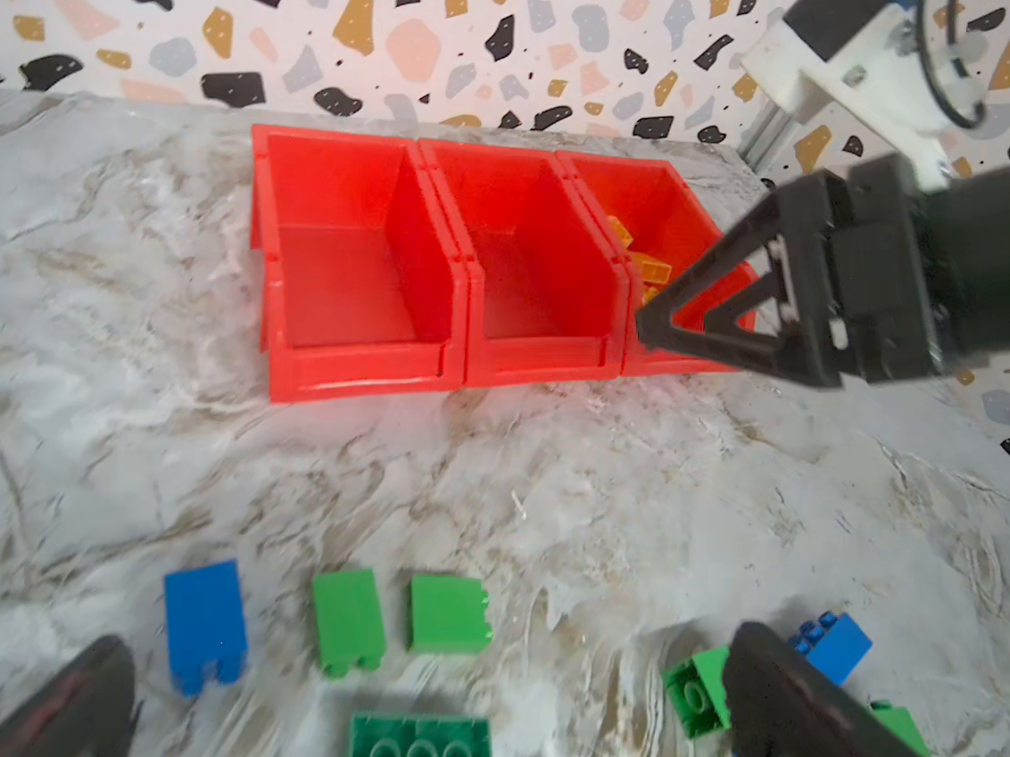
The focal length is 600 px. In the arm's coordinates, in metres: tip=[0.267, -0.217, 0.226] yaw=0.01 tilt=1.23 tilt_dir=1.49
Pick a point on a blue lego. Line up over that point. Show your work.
Blue lego: pixel (202, 595)
Spot straight below the gripper: below the image
Gap right in the image ≈ -0.048 m
Gap up in the image ≈ 0.075 m
Image right, in the arm's axes = (cos(yaw), sin(yaw)) = (cos(0.01), sin(0.01)) = (1.000, 0.010)
Image up, in the arm's axes = (-sin(yaw), cos(yaw)) = (-0.010, 1.000)
Move = gap right * image right + gap up * image up = -0.048 * (1.000, 0.010) + 0.075 * (-0.010, 1.000) = (-0.049, 0.075) m
New position = tip + move = (0.267, -0.217) + (-0.049, 0.075) = (0.218, -0.142) m
Length of the move = sqrt((-0.049)^2 + 0.075^2) = 0.090 m
Lined up before the move (within 0.02 m)? 0.090 >= 0.02, so no
